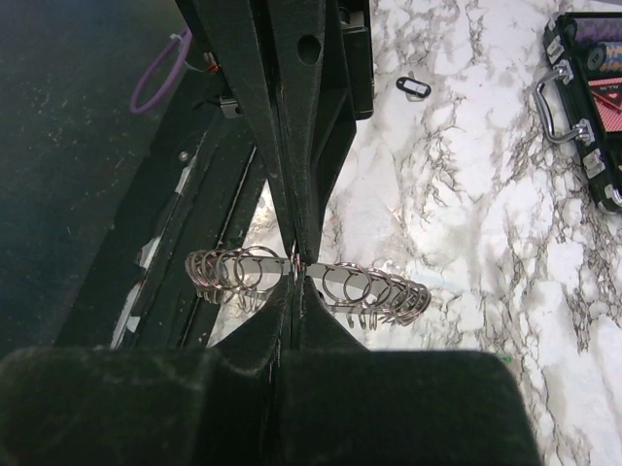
**Question:** How far do you reckon point (484, 188) is from point (69, 54)? Use cm. Roughly is fine.
**Answer:** about 59 cm

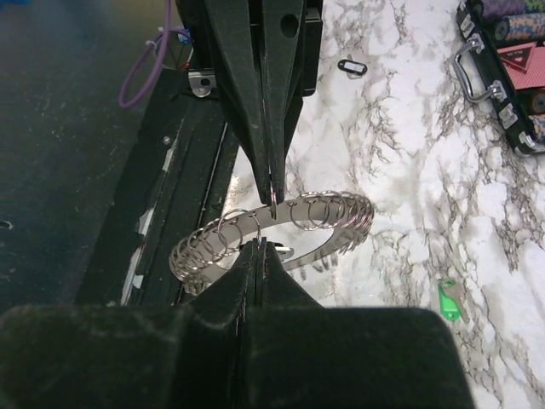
**Question:** How far do you reckon point (34, 159) is from point (375, 267)? Use cm. Roughly is fine.
**Answer:** about 51 cm

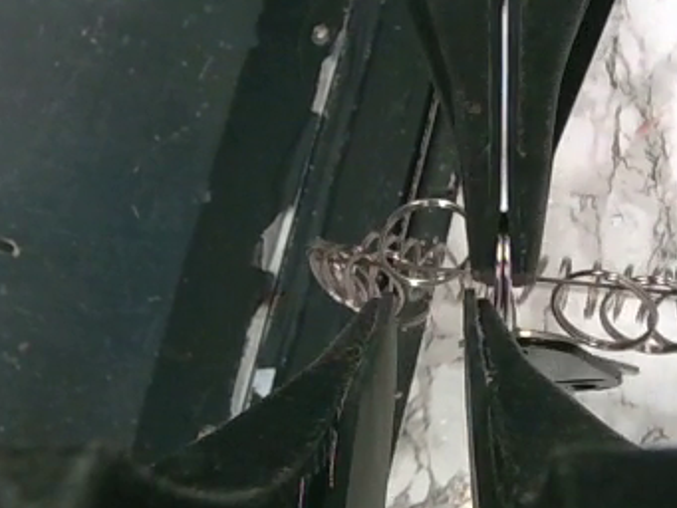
**Question:** How far do you reckon point (431, 443) is from point (332, 209)? Use cm. Roughly is fine.
**Answer:** about 14 cm

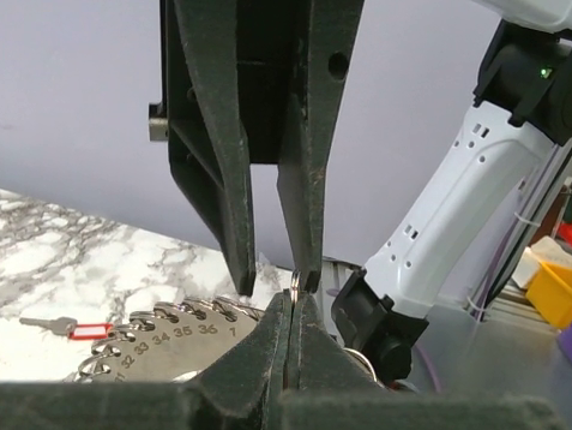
**Question:** How far do you reckon point (92, 282) is from point (191, 293)? Use cm. Roughly is fine.
**Answer:** about 12 cm

